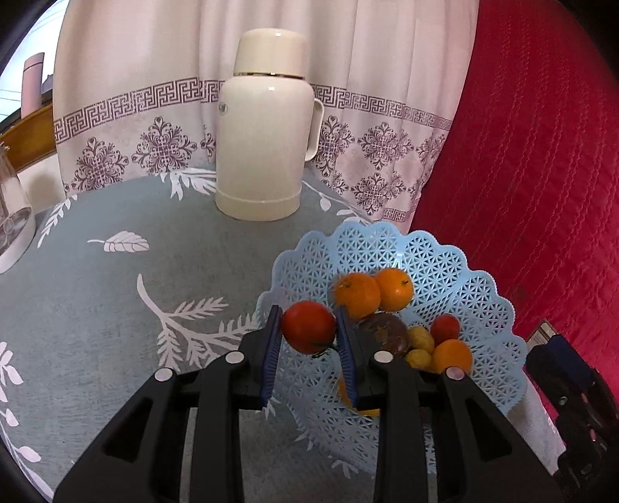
Depth check: which is nearer the camera, the small red fruit at (445, 327) or the light blue lattice basket?
The small red fruit.

i need the depth for the red tomato
(Unit: centimetres) A rough figure will do.
11 centimetres.

Pick the farther one: the cream thermos flask or the brown fruit at (384, 332).
The cream thermos flask.

the depth at the grey-blue leaf-patterned tablecloth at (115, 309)? (Unit: centimetres) A rough figure will do.
16 centimetres.

Would the red tomato go between two walls 6.1 centimetres apart? (Y/N)
Y.

